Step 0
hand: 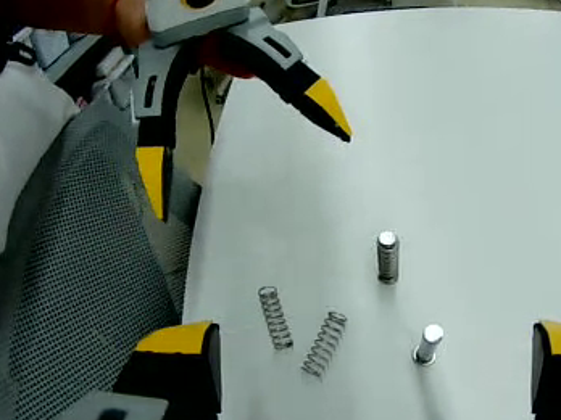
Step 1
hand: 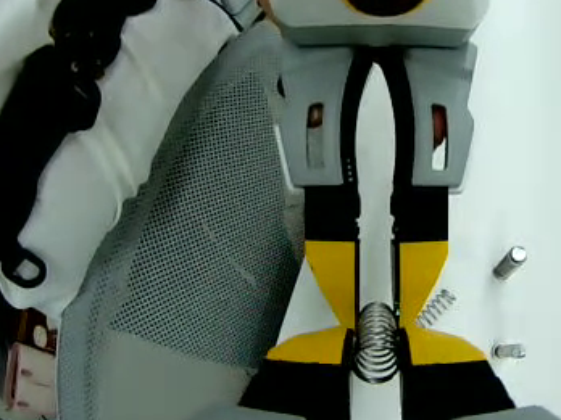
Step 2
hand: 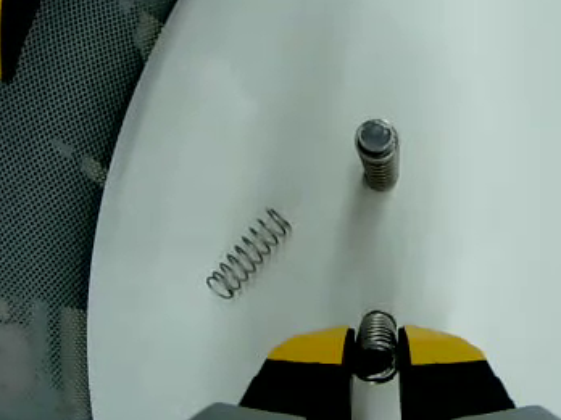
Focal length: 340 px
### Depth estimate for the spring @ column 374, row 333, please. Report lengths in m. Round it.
Roughly 0.11 m from the viewpoint.

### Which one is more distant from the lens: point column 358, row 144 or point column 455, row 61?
Probably point column 455, row 61.

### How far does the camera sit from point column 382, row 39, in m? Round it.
Looks like 0.17 m.

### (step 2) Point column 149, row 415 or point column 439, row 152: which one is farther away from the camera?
It would be point column 149, row 415.

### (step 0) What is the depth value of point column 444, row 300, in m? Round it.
0.24 m, roughly.

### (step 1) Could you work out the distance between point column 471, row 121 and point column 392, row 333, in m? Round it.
Roughly 0.09 m.

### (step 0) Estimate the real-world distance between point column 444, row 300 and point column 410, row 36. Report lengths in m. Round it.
Somewhere around 0.51 m.

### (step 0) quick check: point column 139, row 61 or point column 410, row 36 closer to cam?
Point column 139, row 61 is nearer the lens.

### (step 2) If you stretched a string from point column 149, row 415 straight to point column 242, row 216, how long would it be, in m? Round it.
My estimate is 0.16 m.

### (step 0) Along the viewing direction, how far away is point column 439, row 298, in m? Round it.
Somewhere near 0.24 m.

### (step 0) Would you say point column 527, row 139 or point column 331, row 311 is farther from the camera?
Point column 527, row 139 is further away.

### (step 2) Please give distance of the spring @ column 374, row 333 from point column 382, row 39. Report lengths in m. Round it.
Approximately 0.16 m.

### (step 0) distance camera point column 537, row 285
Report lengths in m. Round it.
Roughly 0.22 m.

